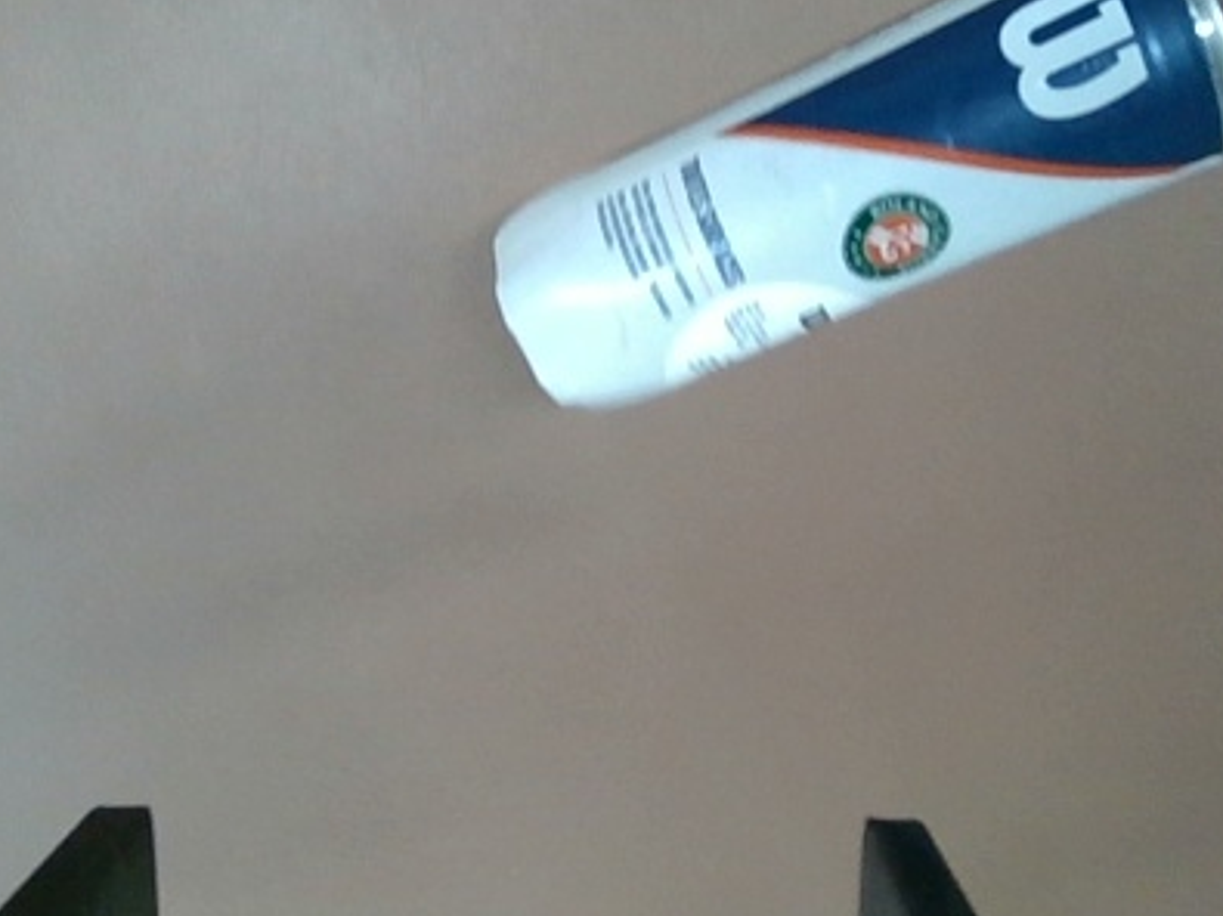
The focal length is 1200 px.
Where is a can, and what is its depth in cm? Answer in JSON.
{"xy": [1075, 82], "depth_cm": 31.0}
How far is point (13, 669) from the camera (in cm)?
56.2
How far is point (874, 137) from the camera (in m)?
0.327
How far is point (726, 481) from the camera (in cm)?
45.6
